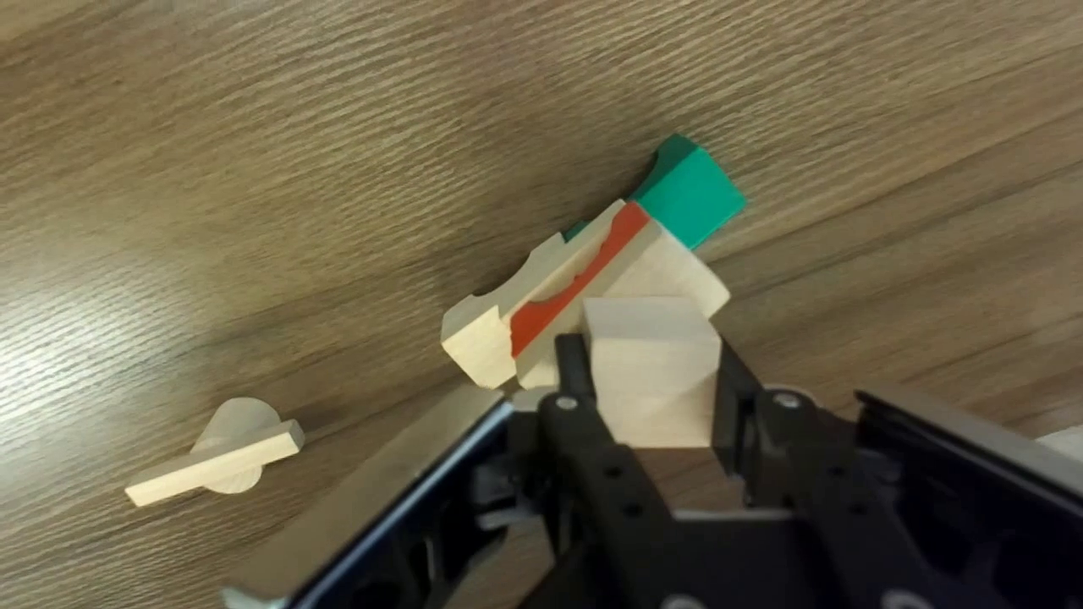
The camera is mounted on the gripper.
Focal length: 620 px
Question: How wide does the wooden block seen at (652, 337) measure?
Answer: 3.0 centimetres

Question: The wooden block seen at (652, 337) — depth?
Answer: 14.9 centimetres

